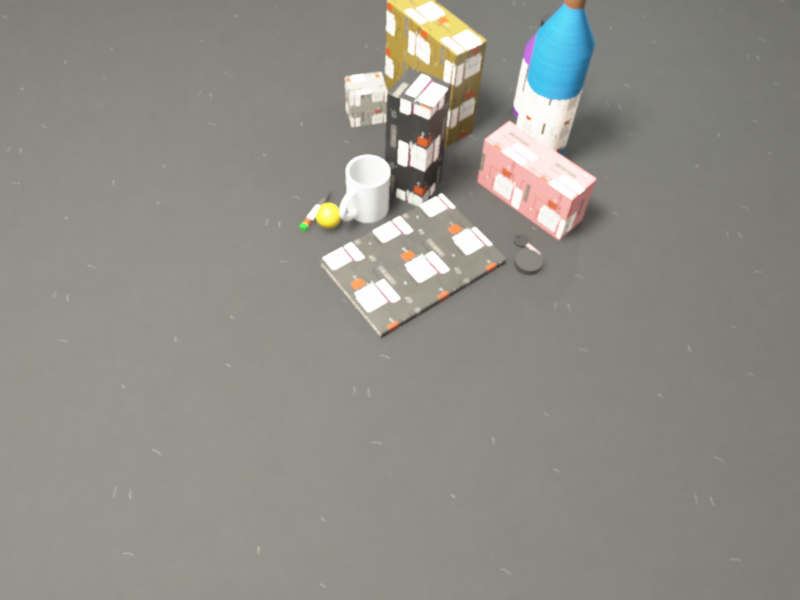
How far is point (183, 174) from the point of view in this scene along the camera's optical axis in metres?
1.284

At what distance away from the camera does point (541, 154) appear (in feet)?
3.946

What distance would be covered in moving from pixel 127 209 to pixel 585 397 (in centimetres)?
76.6

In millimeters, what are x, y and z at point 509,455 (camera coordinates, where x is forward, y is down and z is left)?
(1024, 206, -145)

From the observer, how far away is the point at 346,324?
1.130 m

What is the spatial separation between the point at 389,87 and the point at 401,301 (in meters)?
0.456

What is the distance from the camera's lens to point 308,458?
39.82 inches

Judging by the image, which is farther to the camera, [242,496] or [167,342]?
[167,342]

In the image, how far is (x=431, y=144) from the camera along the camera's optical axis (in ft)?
3.815

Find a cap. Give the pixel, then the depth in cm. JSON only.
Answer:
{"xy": [528, 262], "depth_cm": 119.1}

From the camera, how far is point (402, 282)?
116.1 centimetres

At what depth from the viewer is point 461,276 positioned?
1.171 m

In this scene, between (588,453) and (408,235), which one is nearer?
(588,453)

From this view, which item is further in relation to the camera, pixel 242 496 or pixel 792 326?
pixel 792 326

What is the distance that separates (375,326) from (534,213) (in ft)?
1.083

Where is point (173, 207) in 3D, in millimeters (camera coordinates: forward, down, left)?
(1243, -149, 364)

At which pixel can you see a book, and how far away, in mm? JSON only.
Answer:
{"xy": [411, 264], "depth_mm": 1180}

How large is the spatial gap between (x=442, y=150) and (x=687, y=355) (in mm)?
483

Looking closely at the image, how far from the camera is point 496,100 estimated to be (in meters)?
1.414
